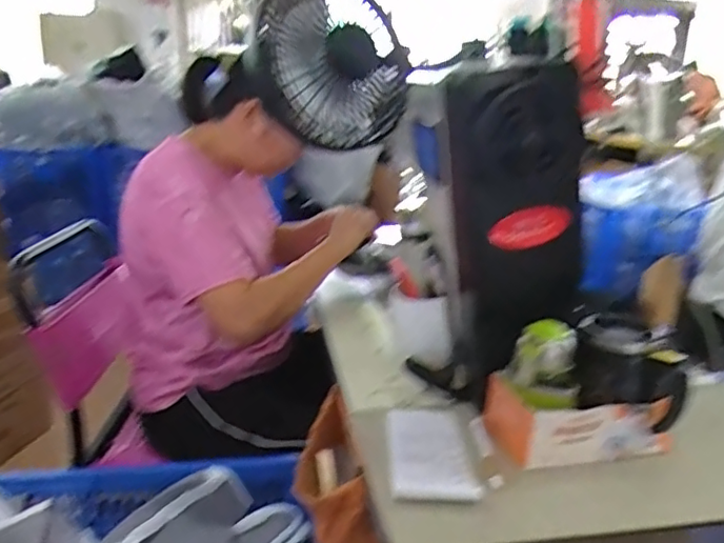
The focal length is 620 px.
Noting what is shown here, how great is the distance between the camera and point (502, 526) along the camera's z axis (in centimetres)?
60.0

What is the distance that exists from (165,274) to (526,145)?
67.1cm

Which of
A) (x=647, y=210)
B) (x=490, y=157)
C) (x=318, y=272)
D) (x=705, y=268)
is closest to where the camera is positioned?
(x=490, y=157)

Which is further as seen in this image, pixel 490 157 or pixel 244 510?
pixel 244 510

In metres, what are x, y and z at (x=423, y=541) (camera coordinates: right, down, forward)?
(0.055, 0.243, 0.562)

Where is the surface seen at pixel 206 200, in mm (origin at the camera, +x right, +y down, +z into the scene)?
(-237, -108, 938)

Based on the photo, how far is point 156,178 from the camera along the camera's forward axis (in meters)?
1.021

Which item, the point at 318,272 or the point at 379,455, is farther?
the point at 318,272

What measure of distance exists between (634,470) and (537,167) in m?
0.354

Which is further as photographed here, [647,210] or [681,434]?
[647,210]

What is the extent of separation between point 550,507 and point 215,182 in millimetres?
740

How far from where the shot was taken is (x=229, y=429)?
3.395 feet

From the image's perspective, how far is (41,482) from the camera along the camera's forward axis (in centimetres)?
88.4

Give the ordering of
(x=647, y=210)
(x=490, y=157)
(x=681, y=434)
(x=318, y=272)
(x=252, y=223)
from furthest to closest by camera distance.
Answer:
(x=647, y=210) → (x=252, y=223) → (x=318, y=272) → (x=681, y=434) → (x=490, y=157)

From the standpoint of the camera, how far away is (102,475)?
0.892 meters

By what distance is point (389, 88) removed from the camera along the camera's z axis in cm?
71.0

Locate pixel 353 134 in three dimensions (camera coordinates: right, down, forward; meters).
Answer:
(-0.010, -0.156, 0.703)

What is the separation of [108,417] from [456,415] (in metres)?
0.673

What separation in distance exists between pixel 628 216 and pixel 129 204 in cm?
151.2

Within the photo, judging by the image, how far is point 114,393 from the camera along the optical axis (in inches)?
43.09

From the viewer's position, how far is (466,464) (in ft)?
2.218

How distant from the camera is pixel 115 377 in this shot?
3.527 feet

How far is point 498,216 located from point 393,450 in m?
0.286
